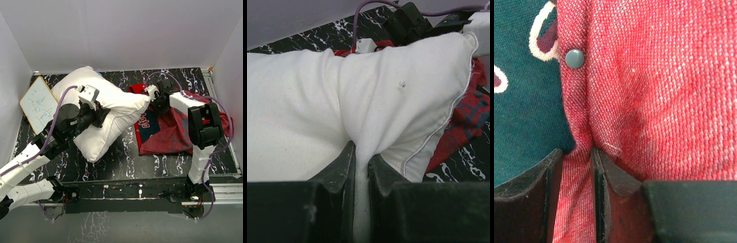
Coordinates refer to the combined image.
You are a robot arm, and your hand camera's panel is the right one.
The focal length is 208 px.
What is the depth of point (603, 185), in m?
0.080
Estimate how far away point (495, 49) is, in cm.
12.1
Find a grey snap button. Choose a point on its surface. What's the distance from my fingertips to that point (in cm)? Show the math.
Where the fingertips would meet: pixel (576, 151), depth: about 14.9 cm
Grey snap button: pixel (574, 58), depth: about 11.8 cm
Ahead = object depth - fingertip depth = 11.8 - 14.9 = -3.1 cm
Right of the fingertips: about 0.0 cm
Down from the fingertips: about -5.7 cm
Straight-line distance = sqrt(ahead^2 + right^2 + down^2) = sqrt((-3.1)^2 + 0.0^2 + (-5.7)^2) = 6.5 cm
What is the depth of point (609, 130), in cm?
12.5
